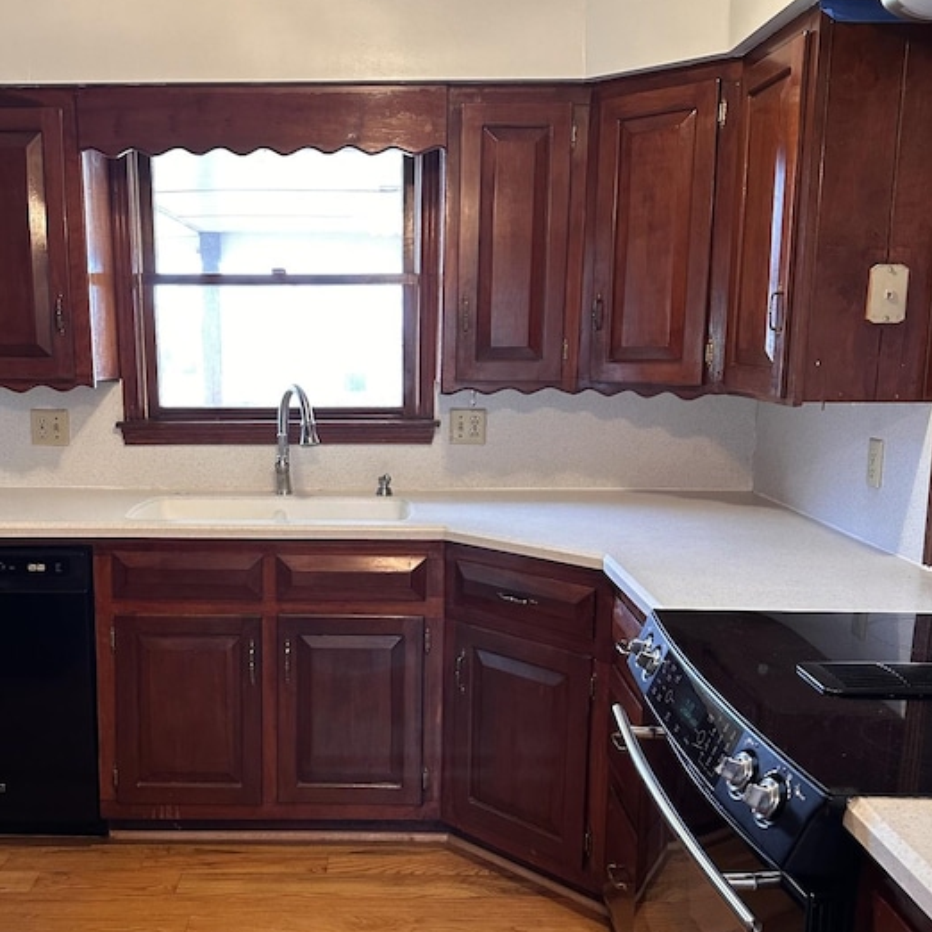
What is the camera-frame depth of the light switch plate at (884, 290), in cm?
204.3
